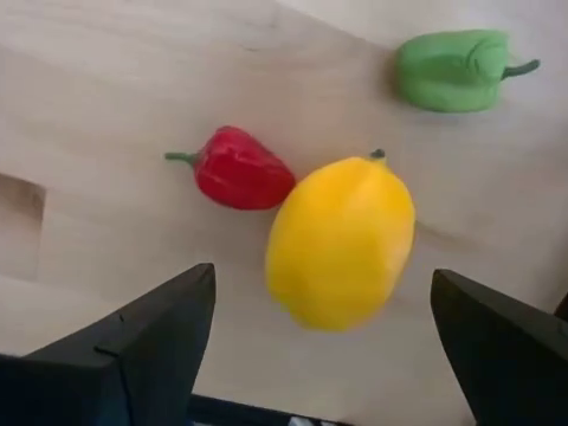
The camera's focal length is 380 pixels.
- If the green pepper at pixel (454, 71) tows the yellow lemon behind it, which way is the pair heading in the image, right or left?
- Right.
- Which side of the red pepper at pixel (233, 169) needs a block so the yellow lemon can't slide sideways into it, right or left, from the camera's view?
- Right.
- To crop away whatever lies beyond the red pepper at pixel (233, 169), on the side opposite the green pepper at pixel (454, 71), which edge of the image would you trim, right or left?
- Left.
